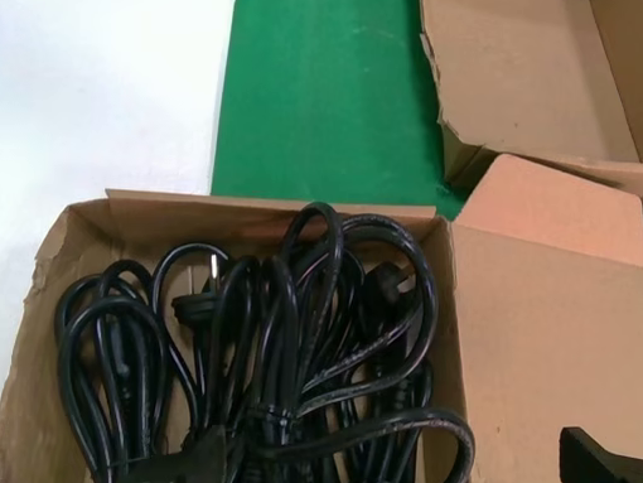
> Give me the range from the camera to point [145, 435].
I'd say 0.225 meters.
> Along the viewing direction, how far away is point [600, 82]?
0.420 meters or so.
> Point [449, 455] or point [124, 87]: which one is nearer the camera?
That would be point [449, 455].
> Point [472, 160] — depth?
About 0.316 meters.
